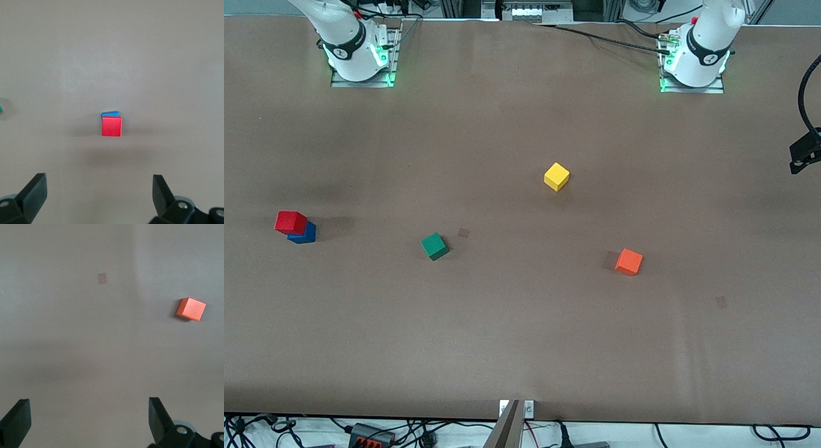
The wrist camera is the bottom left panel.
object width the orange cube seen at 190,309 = 6.3 centimetres
